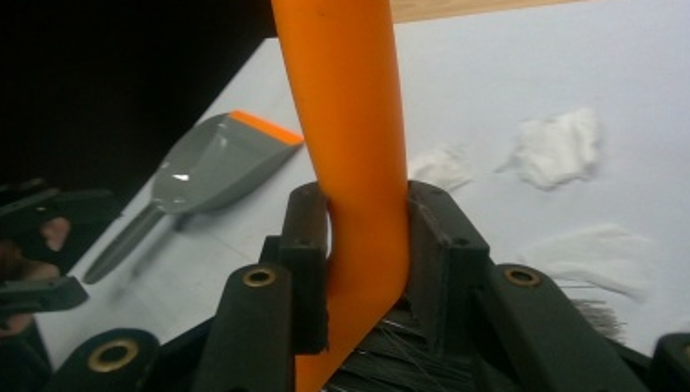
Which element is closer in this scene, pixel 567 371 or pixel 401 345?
pixel 567 371

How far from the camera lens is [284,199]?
0.36 meters

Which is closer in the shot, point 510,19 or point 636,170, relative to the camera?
point 636,170

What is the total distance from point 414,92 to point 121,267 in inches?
14.75

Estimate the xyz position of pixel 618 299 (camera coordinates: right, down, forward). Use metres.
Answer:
(0.125, 0.048, 0.186)

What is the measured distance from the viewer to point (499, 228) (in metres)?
0.24

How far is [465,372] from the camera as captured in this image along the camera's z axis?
20.1cm

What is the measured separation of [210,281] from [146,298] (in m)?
0.09

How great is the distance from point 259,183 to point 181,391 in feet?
1.12

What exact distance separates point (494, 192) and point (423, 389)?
124 millimetres

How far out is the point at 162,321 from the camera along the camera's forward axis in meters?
0.35

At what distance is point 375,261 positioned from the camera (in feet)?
0.32

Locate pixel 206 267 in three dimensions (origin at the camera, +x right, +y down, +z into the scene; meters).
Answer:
(-0.130, 0.066, 0.366)

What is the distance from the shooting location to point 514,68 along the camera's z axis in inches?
12.00

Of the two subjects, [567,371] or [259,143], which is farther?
[259,143]

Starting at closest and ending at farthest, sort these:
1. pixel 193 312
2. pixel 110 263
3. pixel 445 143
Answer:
1. pixel 445 143
2. pixel 193 312
3. pixel 110 263

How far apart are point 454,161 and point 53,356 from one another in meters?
0.46

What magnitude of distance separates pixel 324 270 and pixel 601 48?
28.9cm

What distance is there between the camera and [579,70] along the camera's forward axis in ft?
0.89

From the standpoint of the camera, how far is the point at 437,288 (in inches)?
3.13

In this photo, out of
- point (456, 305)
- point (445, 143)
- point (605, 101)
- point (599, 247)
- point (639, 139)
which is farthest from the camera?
point (445, 143)

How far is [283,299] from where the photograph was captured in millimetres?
65

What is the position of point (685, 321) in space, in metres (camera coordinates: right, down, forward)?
(0.142, 0.052, 0.170)
